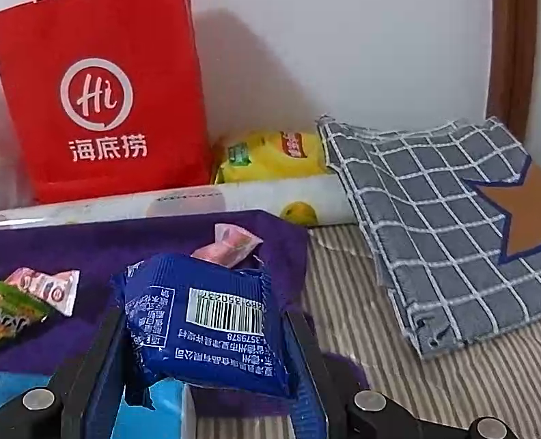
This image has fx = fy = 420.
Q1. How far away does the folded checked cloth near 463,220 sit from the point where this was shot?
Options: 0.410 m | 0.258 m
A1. 0.410 m

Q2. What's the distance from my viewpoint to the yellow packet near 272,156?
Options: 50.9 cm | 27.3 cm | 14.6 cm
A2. 50.9 cm

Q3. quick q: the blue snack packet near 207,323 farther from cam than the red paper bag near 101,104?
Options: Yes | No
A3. No

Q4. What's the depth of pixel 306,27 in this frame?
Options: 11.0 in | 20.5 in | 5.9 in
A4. 20.5 in

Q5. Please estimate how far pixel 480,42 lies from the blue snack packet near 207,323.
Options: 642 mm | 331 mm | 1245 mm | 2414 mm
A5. 642 mm

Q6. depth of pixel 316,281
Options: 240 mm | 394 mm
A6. 394 mm

